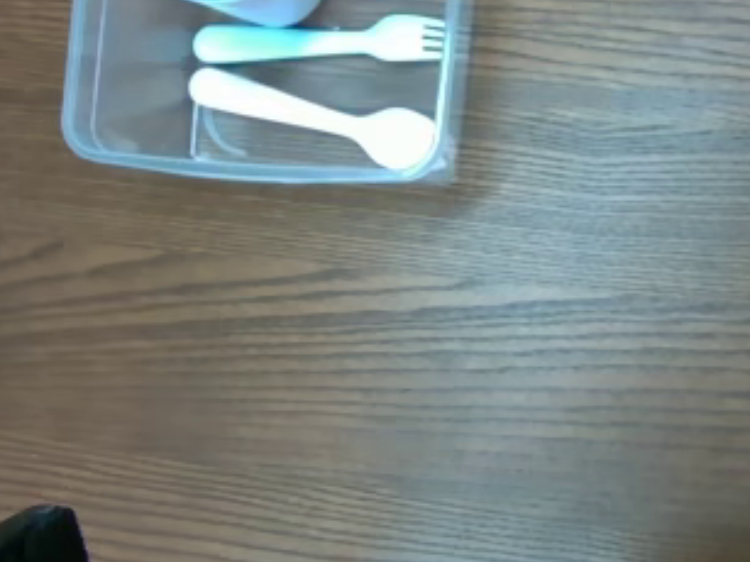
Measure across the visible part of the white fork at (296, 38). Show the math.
Actual size: about 14.6 cm
Opposite edges: (194, 40), (445, 37)
Size in pixels = sqrt((445 - 194)^2 + (40 - 37)^2) = 251 px
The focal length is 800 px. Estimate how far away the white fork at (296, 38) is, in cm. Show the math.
Depth = focal length * actual size / size in pixels = 800 * 14.6 / 251 = 46.5 cm
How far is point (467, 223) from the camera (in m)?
0.432
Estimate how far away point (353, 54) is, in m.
0.449
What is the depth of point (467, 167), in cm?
43.4
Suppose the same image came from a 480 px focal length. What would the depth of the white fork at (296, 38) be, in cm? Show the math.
Depth = focal length * actual size / size in pixels = 480 * 14.6 / 251 = 27.9 cm
